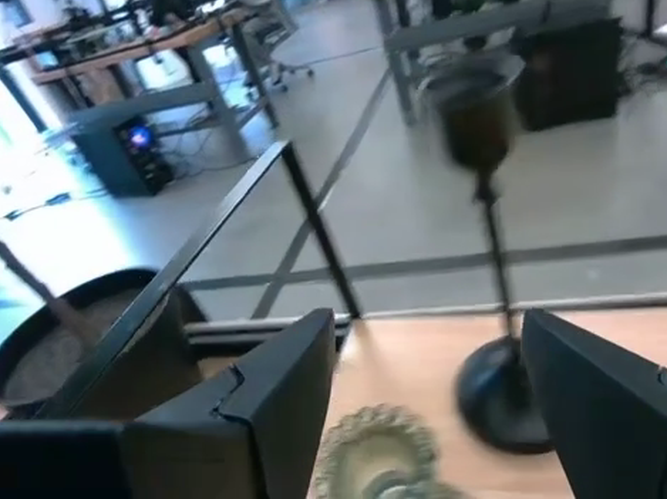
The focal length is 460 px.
Query: With the camera's rightward direction counted as positive, is the sideways correction the gripper needs to line up with the dark round hollow form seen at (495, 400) positive or negative?
a: positive
b: negative
Result: a
Query: Someone directly behind the camera, looking where it looks, wants to face the dark round hollow form. Should they turn left or right?
a: left
b: right
Result: b
